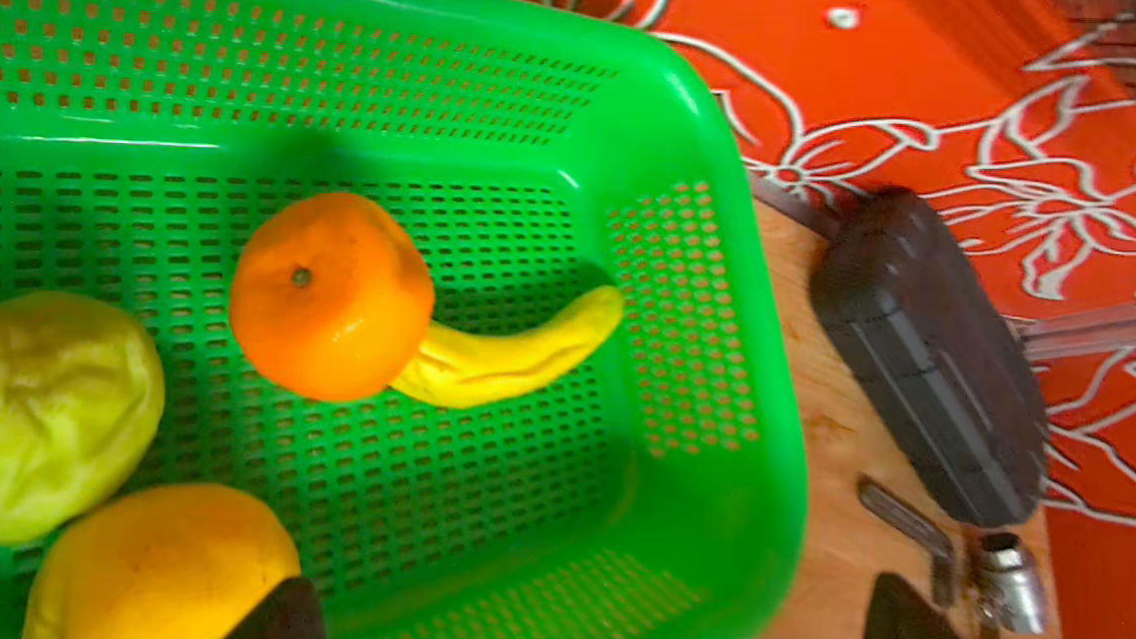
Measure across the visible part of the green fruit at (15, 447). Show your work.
Actual size: about 6.6 cm
Endpoints: (14, 299), (17, 545)
Size in the image = sqrt((17 - 14)^2 + (545 - 299)^2) = 246 px
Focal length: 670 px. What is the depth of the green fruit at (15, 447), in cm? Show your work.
Depth = focal length * actual size / size in the image = 670 * 6.6 / 246 = 18.0 cm
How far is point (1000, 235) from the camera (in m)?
0.621
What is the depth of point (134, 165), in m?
0.272
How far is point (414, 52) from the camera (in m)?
0.285
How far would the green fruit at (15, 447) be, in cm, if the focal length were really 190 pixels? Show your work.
Depth = focal length * actual size / size in the image = 190 * 6.6 / 246 = 5.1 cm
